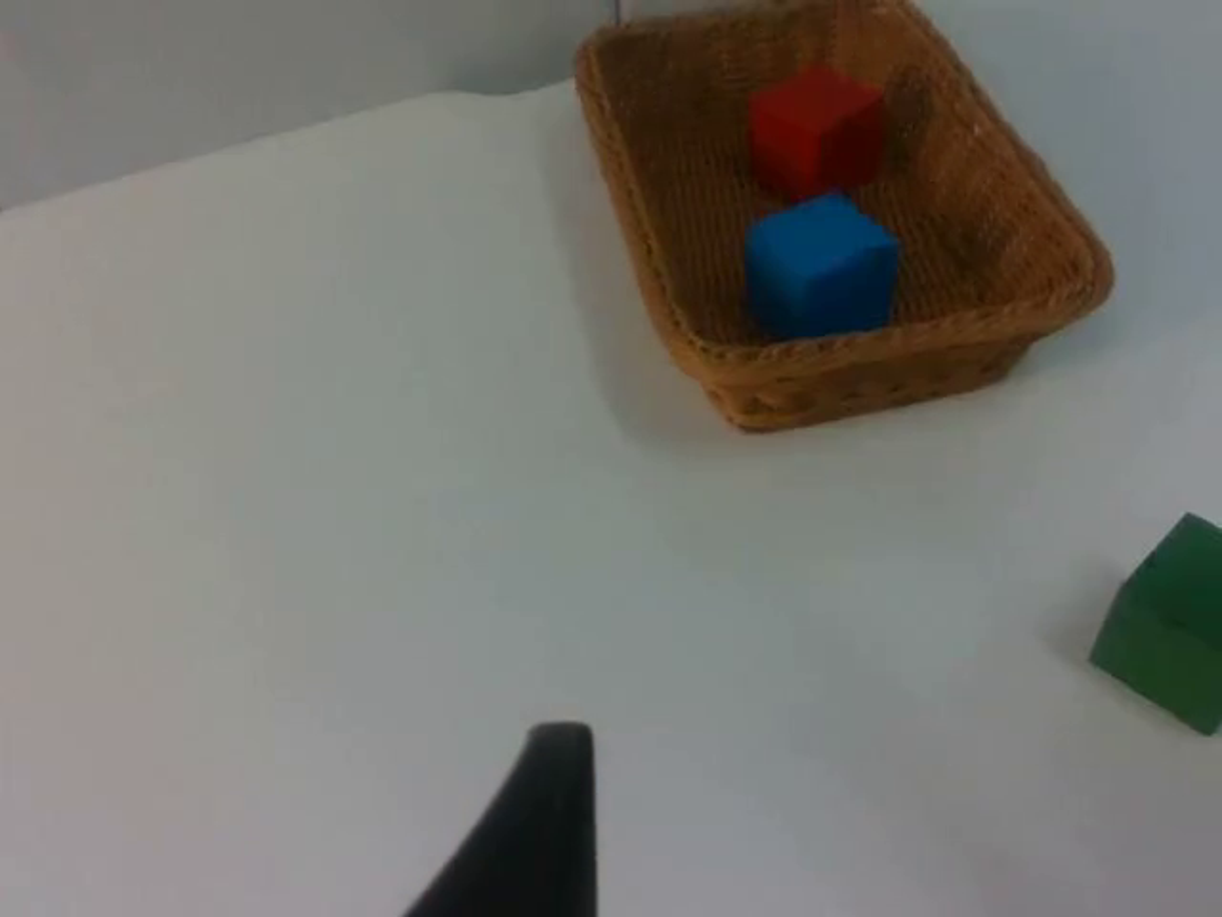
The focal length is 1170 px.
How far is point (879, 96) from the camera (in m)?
0.60
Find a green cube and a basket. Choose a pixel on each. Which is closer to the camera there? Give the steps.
Green cube: pixel (1171, 623), depth: about 40.3 cm
Basket: pixel (858, 363), depth: about 47.8 cm
Compare the depths: 40.3 < 47.8
Answer: green cube
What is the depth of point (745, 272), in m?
0.55
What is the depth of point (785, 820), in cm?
41.1
